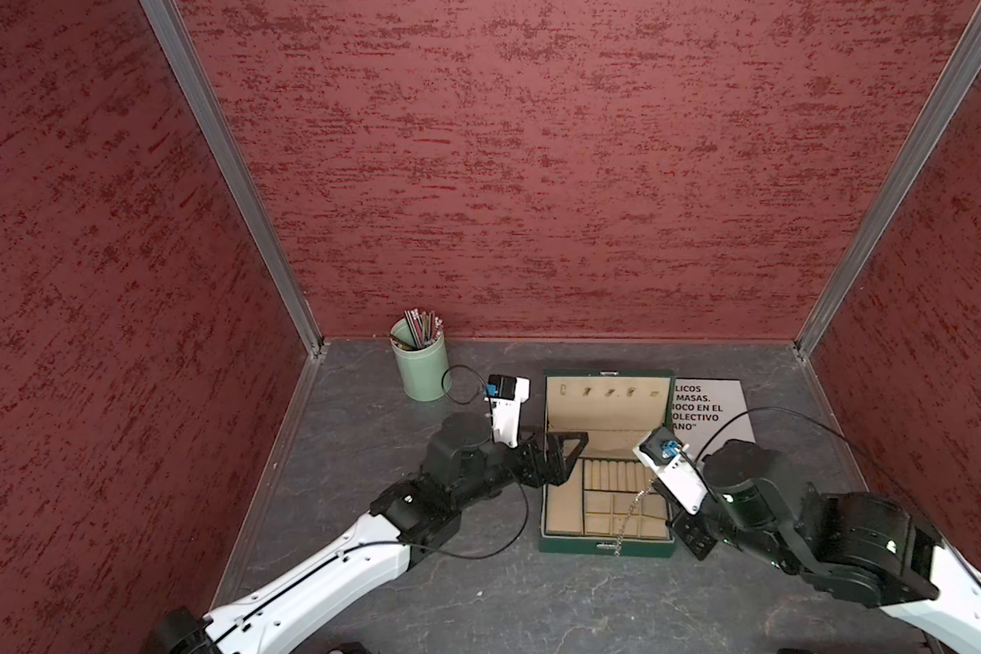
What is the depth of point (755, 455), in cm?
44.6
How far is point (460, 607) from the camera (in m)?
0.849
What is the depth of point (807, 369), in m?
1.259
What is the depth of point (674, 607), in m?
0.851
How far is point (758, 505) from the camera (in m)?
0.433
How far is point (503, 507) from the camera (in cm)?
96.2
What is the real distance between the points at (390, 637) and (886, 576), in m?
0.703
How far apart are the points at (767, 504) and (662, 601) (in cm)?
49.9
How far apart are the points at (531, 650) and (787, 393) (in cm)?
77.4
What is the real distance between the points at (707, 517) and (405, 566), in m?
0.328
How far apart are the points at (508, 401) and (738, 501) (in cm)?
31.9
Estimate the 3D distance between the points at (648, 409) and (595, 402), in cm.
9.7
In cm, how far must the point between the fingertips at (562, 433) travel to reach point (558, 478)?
10.5
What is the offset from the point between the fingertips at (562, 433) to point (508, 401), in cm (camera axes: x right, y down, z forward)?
-7.2, -4.8, -8.0
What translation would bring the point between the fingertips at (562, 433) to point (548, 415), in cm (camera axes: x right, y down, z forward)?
-1.7, -1.7, 19.4
